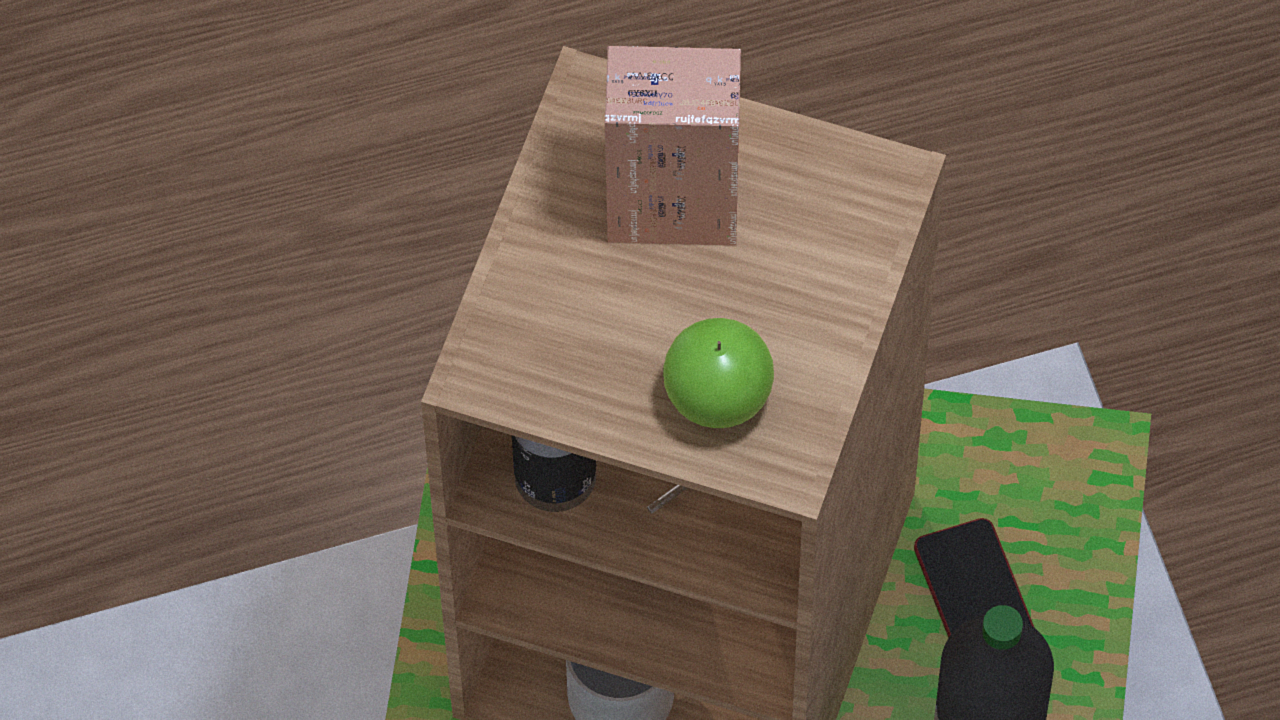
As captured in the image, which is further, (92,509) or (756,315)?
(92,509)

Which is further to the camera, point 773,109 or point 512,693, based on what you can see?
point 512,693

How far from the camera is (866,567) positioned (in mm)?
4026

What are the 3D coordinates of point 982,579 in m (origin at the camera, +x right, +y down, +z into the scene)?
(0.285, 0.182, 4.188)

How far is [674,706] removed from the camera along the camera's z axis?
4.134 m

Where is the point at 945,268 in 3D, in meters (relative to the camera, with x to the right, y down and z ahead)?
(0.320, -0.096, 5.283)

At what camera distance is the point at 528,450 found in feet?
12.219

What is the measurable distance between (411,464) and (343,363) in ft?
0.454

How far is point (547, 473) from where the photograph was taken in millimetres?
3746

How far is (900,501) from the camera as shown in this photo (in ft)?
13.581

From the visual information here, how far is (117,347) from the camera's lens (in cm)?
524.7

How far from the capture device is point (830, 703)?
405.7 cm

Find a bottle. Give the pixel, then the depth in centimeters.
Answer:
(995, 670), 386.1 centimeters

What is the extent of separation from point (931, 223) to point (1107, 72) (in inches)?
65.42

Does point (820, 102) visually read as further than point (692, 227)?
Yes

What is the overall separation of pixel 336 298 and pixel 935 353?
0.628 meters

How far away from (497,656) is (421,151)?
129.0cm

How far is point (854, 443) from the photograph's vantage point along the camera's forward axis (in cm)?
368.8
